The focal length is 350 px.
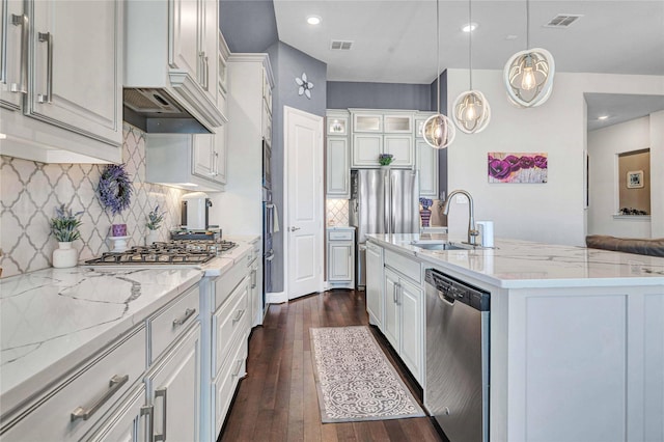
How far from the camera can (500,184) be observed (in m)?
5.38

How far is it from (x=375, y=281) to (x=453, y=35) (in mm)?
3244

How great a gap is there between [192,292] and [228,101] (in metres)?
2.72

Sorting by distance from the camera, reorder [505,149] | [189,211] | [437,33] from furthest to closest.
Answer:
1. [505,149]
2. [437,33]
3. [189,211]

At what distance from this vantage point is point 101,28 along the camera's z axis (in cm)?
118

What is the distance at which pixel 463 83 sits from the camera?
17.3 ft

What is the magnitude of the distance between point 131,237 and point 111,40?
113cm

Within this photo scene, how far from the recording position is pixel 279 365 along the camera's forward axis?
2568mm

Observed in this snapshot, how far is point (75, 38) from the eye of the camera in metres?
1.03

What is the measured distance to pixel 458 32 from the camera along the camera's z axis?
4.26 meters

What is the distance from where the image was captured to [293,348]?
291 cm

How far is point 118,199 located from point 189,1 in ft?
3.43

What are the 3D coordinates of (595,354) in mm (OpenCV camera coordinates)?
(934, 473, 1244)

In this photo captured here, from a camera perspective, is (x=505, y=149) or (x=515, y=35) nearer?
(x=515, y=35)

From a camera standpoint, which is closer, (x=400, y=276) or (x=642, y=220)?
(x=400, y=276)

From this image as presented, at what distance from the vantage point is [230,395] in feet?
6.29

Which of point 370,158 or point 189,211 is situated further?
point 370,158

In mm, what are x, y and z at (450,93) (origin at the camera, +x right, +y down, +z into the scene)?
(1774, -1898, 5234)

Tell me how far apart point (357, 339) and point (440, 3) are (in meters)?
3.49

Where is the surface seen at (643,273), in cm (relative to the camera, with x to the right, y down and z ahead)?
(116, 20, 131)

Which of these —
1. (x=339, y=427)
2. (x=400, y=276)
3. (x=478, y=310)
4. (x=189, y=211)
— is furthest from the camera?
(x=189, y=211)

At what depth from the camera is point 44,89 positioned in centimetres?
88

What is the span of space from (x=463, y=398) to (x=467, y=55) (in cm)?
471
